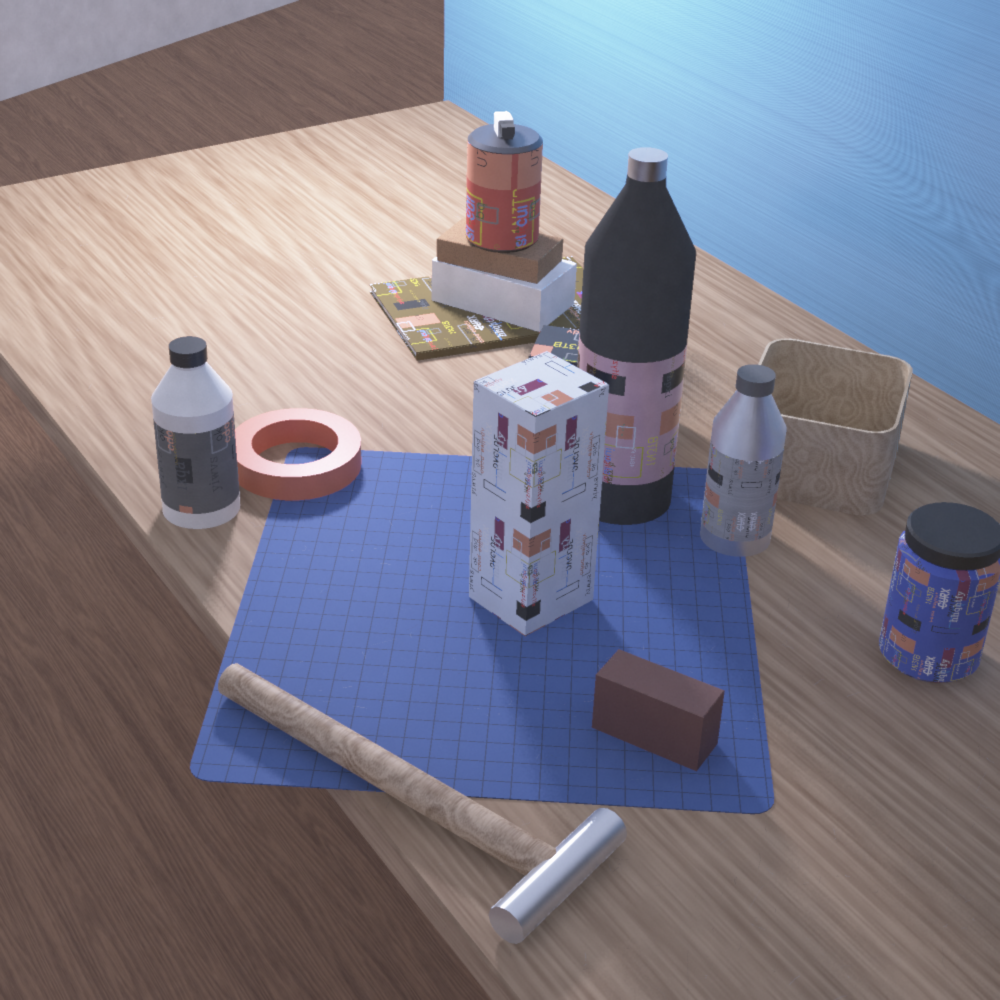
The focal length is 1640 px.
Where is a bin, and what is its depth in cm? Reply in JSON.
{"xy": [842, 399], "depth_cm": 151.0}
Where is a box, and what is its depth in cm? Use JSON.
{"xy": [536, 490], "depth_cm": 118.2}
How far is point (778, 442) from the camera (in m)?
1.299
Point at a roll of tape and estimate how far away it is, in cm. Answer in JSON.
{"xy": [297, 475], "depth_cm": 138.9}
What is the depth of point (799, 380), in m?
1.514
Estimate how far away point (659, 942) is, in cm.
100.6
